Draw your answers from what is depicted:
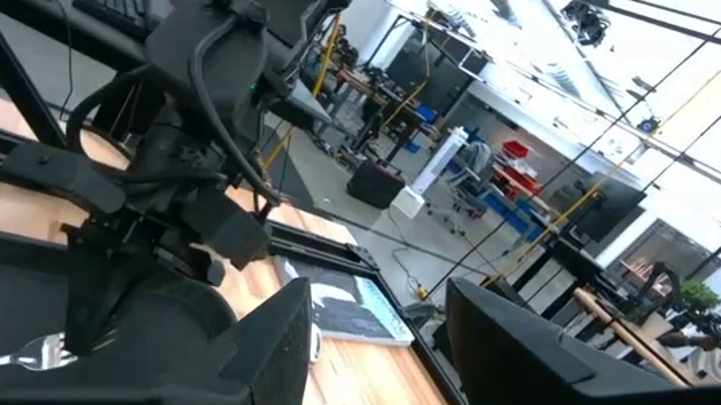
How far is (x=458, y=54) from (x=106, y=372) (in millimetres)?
5728

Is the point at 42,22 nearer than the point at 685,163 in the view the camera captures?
Yes

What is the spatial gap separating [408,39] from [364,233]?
2924 mm

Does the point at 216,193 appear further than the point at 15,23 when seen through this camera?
No

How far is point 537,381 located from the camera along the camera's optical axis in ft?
0.22

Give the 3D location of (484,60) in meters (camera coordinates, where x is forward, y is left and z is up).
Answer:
(5.549, -1.561, 1.779)

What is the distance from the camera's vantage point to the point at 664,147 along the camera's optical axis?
4.65 m

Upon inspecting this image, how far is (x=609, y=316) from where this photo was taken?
255.6 centimetres

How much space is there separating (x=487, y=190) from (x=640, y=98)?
1.97m

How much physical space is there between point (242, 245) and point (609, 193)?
338.5cm

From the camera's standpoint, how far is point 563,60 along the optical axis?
519.2cm

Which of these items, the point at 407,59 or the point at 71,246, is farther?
the point at 407,59

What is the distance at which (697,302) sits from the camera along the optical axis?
2.82m

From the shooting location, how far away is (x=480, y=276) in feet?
15.18

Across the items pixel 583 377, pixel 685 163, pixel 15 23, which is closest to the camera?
pixel 583 377

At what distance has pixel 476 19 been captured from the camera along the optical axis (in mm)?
5479

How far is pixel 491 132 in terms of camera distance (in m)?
5.69

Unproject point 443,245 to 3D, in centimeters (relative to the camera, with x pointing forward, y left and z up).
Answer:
(502.0, -95.4, -49.9)

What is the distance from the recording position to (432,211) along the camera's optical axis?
19.125 feet

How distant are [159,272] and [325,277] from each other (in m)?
0.43

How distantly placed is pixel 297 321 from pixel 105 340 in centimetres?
24.5

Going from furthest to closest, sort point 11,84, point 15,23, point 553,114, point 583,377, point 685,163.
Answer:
point 553,114 → point 685,163 → point 15,23 → point 11,84 → point 583,377

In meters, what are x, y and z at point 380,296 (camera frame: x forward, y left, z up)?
(0.769, -0.035, -0.168)
